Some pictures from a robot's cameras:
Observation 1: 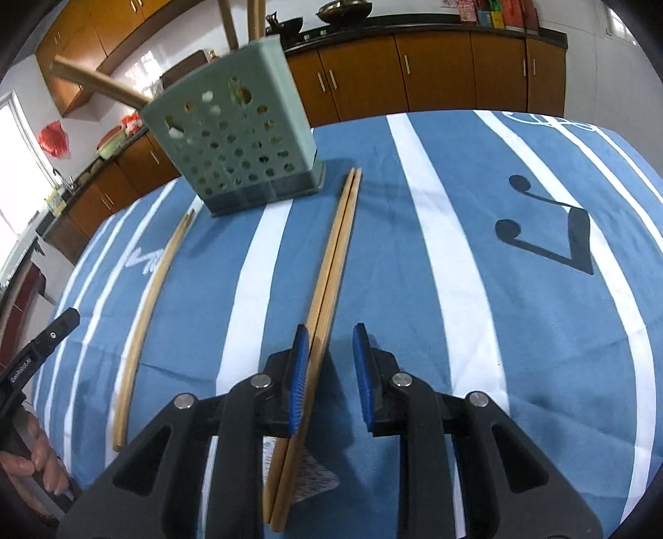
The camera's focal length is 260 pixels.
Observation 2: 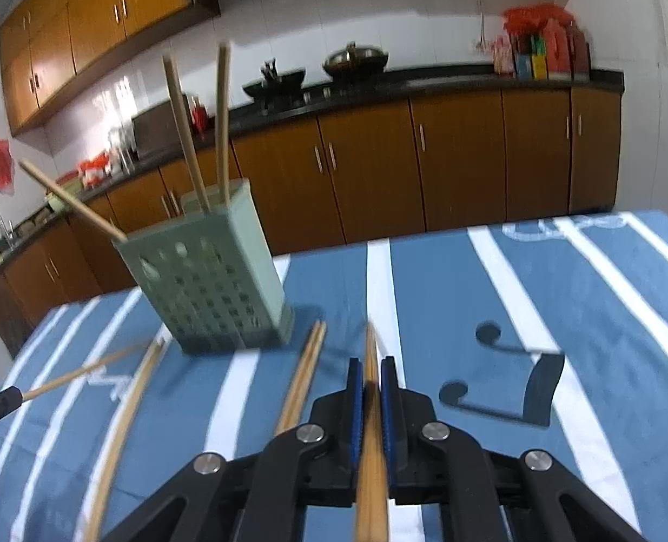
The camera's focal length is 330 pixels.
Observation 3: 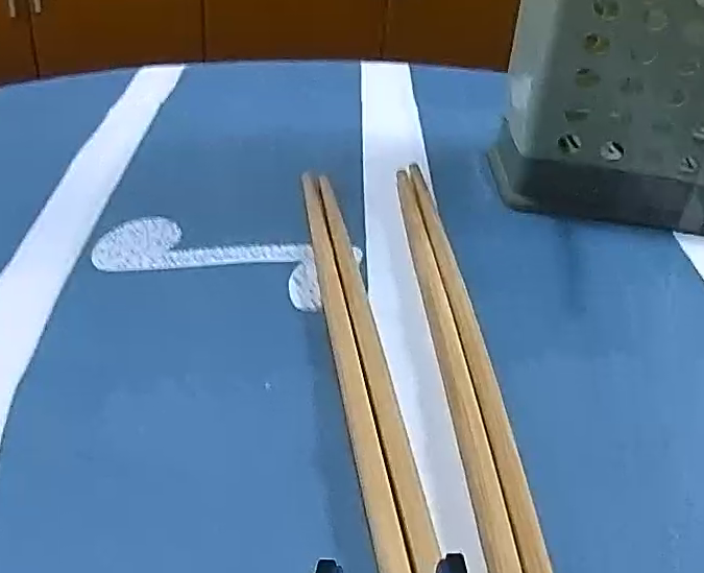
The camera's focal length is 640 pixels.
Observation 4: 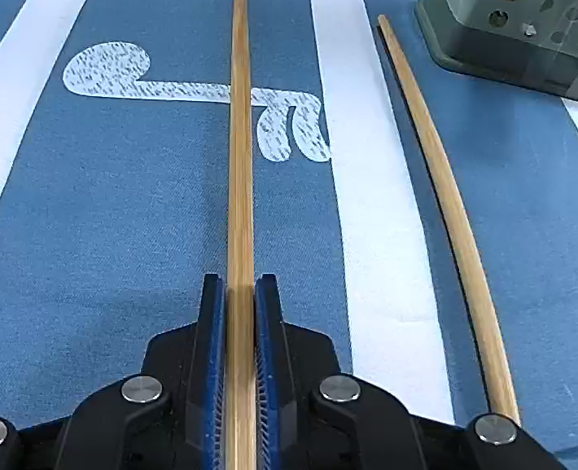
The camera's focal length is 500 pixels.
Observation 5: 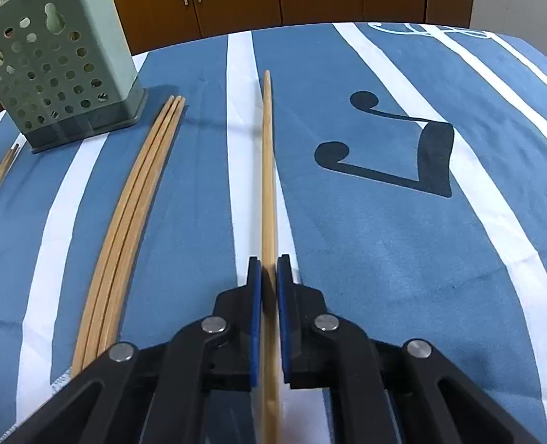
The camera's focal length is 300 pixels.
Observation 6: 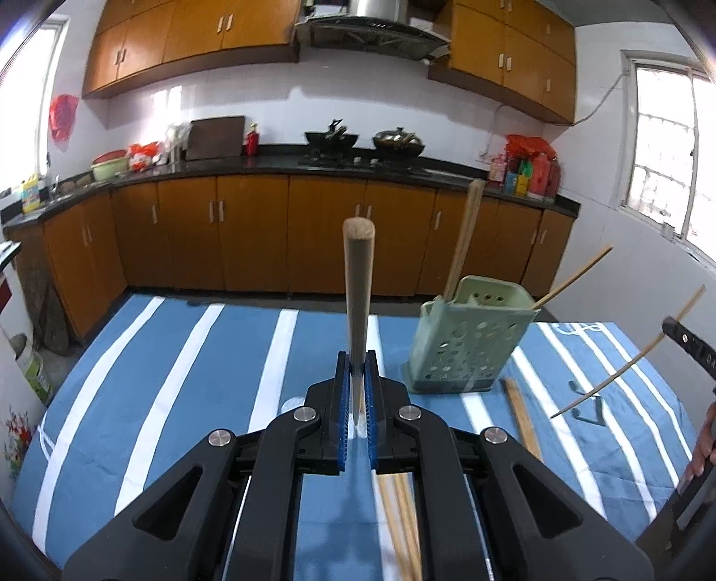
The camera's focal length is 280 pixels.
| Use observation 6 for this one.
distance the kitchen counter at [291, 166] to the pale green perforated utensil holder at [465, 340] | 125.8 centimetres |
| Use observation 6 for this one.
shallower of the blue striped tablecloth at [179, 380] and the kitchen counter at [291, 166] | the blue striped tablecloth |
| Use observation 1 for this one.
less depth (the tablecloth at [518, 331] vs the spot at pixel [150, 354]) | the tablecloth at [518, 331] |
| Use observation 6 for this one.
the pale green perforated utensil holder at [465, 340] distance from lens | 28.8 centimetres |
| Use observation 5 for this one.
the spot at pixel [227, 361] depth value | 7.1 centimetres |
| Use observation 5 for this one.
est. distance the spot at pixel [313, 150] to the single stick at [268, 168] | 3.2 centimetres |
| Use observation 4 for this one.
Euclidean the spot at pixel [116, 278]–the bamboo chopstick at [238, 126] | 6.5 centimetres |
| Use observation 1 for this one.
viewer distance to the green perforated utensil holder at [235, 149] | 18.6 centimetres |
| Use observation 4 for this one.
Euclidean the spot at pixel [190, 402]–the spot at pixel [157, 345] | 2.2 centimetres |
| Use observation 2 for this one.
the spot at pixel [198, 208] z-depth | 29.0 centimetres |
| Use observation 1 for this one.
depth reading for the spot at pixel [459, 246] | 14.7 centimetres |
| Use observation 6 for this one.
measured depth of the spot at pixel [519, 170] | 171.5 centimetres |
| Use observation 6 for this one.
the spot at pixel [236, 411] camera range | 27.4 centimetres |
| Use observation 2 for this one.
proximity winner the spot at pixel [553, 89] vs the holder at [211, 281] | the holder at [211, 281] |
